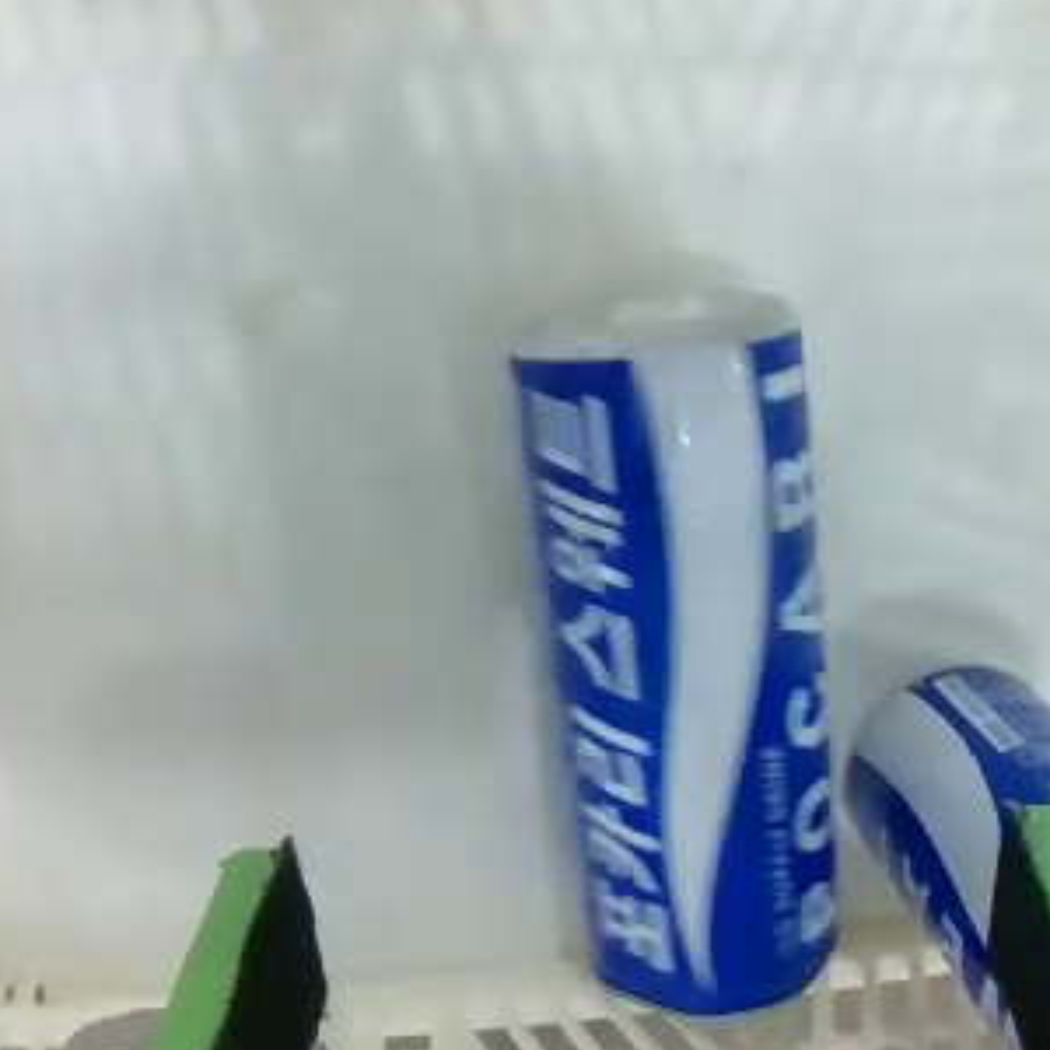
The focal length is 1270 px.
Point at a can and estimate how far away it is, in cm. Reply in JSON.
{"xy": [666, 407], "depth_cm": 21.0}
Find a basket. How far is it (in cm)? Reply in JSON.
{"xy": [43, 103], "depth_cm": 22.0}
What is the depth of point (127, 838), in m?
0.260
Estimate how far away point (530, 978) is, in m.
0.277
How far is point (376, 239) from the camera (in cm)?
23.6
